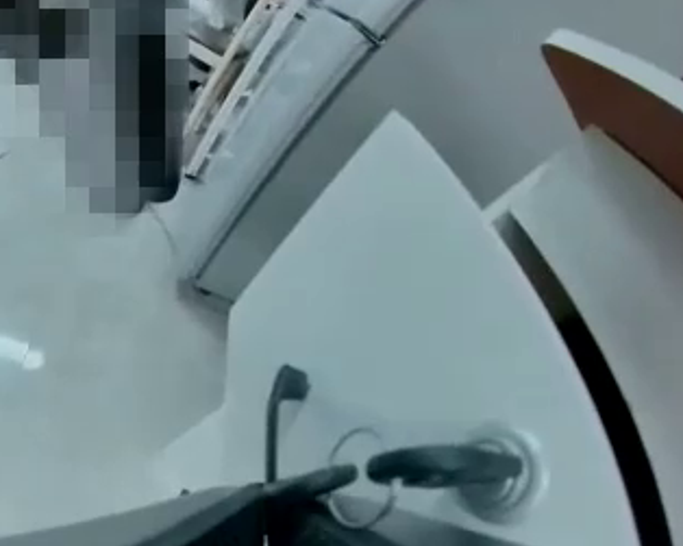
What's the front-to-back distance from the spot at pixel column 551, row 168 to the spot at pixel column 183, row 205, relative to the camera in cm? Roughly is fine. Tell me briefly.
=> The spot at pixel column 183, row 205 is 79 centimeters farther back.
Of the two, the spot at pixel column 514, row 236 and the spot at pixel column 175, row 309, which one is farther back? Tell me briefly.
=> The spot at pixel column 175, row 309 is further.
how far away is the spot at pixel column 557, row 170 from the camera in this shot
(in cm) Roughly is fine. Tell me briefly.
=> It's roughly 19 centimeters from the lens.
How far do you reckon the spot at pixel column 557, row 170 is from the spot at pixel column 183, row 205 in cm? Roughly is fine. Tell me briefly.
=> 104 centimeters or so.
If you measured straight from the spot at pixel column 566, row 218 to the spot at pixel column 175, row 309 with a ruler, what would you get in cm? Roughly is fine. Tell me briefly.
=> It's about 77 centimeters.
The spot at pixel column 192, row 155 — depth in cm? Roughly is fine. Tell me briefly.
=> The depth is 114 centimeters.
